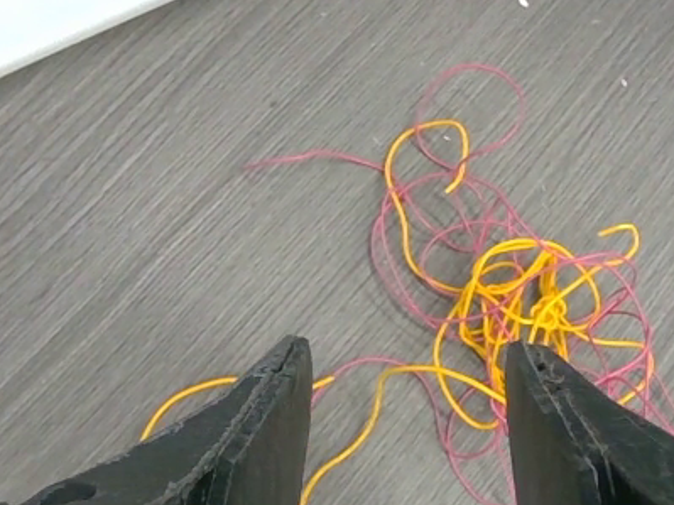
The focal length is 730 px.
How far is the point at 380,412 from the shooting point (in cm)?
30.4

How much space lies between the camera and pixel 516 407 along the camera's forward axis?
12.7 cm

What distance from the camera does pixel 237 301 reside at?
308 millimetres

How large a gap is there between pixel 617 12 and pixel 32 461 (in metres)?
0.33

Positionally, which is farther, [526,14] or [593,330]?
[526,14]

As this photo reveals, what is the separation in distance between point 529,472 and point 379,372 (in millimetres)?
196

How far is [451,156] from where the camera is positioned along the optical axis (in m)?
0.33

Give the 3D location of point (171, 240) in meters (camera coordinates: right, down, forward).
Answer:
(-0.066, -0.005, 0.310)

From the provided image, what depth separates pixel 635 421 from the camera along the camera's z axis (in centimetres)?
9.5

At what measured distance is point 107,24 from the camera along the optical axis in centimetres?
29.4

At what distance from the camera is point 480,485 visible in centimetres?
30.2

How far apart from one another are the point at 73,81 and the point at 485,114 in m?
0.18

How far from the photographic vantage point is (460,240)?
0.32m

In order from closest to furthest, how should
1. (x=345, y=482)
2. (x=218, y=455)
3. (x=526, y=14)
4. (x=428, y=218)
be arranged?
(x=218, y=455)
(x=345, y=482)
(x=428, y=218)
(x=526, y=14)

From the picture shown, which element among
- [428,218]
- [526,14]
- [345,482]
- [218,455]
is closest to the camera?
[218,455]

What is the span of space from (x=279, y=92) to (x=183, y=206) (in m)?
0.07

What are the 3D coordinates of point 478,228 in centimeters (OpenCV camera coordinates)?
(6.4, -1.1, 32.2)

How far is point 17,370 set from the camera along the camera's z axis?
29.7cm

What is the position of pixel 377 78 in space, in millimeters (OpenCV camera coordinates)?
(19, -78, 330)

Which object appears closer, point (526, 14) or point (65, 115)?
point (65, 115)

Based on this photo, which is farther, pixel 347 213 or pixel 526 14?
pixel 526 14

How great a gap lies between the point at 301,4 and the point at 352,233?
10.7 cm

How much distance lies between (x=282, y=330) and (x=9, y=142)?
0.13 m
